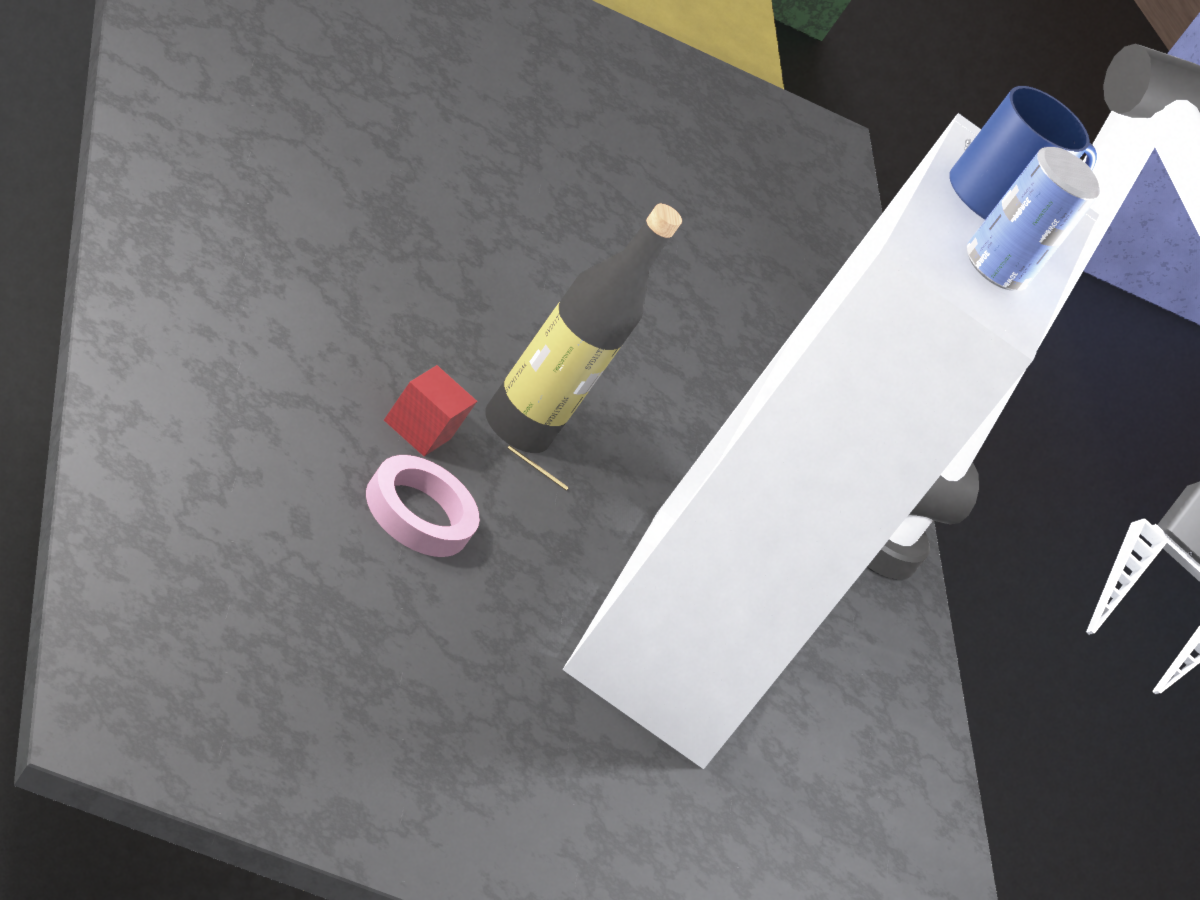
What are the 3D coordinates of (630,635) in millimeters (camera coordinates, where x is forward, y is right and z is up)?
(3671, 29, -175)

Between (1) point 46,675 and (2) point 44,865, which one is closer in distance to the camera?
(1) point 46,675

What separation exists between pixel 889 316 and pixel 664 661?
1.443 feet

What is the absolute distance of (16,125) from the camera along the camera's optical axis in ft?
16.681

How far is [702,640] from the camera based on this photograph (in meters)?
3.650

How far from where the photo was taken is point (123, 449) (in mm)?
3601

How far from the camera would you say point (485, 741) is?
357.3cm

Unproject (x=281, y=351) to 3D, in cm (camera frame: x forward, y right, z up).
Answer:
(384.2, -31.4, 9.7)

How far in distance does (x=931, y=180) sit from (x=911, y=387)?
8.46 inches

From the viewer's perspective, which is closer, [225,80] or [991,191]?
[991,191]

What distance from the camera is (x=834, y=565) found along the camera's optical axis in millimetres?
3571

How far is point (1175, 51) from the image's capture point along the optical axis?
20.297ft

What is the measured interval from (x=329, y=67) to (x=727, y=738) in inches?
39.09

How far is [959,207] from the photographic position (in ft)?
11.650

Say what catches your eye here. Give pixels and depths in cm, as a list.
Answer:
- cube (430, 410): 382.0 cm
- can (1033, 218): 343.5 cm

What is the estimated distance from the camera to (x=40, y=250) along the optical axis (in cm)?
491.7

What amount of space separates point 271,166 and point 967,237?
0.877 meters

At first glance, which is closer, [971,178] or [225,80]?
[971,178]
